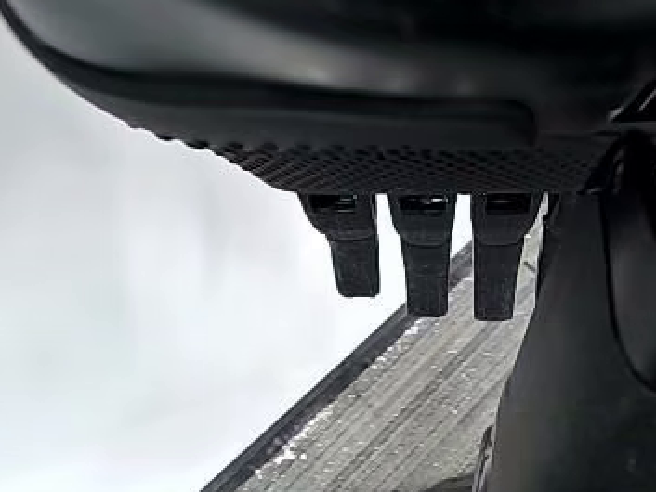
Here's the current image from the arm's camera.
Is the point at (x=536, y=23) located more distant from the camera compared to the point at (x=69, y=362)?
No
Distance of the point at (x=43, y=411) relative to the point at (x=536, y=23), in metres?
0.402 meters
Which one is less deep in the scene, the point at (x=552, y=301) or the point at (x=374, y=364)?
The point at (x=552, y=301)
Can you see whether the point at (x=394, y=478) or the point at (x=43, y=411) is farther from the camera?
The point at (x=394, y=478)
